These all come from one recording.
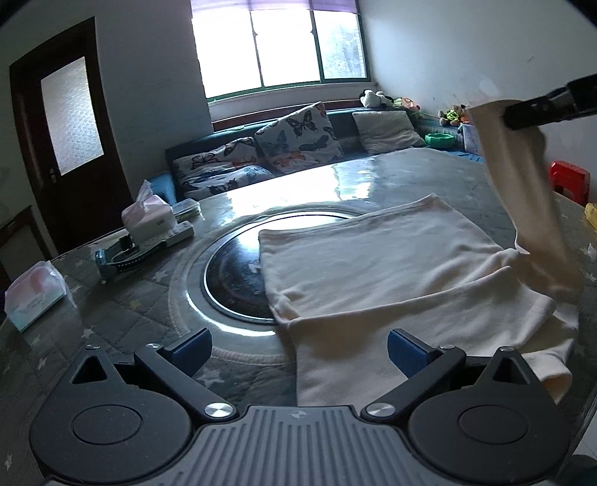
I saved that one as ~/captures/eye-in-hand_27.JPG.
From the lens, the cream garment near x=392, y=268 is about 29 cm away.
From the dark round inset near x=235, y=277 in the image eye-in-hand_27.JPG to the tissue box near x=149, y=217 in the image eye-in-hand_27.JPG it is 22 cm.
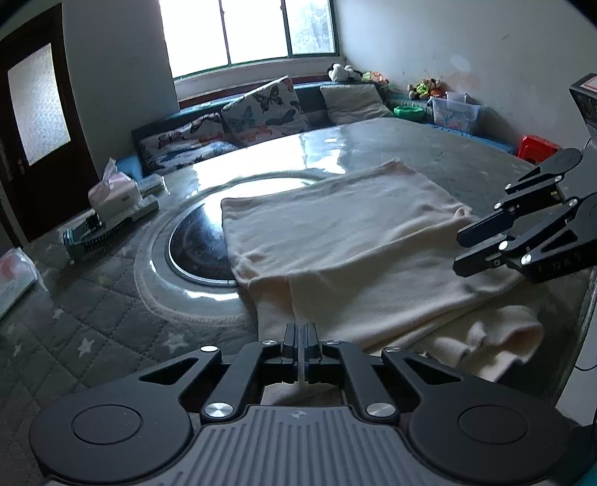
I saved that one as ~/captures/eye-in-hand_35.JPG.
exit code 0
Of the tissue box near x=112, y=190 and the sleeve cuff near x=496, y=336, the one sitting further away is the tissue box.
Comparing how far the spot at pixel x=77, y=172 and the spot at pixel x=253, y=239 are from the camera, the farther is the spot at pixel x=77, y=172.
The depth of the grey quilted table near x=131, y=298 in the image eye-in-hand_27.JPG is 31 cm.
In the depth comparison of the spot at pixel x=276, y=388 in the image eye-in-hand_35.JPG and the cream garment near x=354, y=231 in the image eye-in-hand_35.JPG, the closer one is the spot at pixel x=276, y=388 in the image eye-in-hand_35.JPG.
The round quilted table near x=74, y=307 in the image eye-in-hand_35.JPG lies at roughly 25 cm from the camera.
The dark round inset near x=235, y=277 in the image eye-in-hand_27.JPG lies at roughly 33 cm from the camera.
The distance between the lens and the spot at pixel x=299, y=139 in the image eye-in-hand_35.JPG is 62 cm.
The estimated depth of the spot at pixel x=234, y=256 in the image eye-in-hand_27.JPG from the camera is 37 cm.
